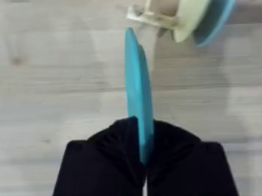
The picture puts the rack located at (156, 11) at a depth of 392 mm.
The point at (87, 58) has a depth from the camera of 413 mm.
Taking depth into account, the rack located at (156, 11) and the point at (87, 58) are 121 mm apart.
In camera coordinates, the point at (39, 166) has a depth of 449 mm.
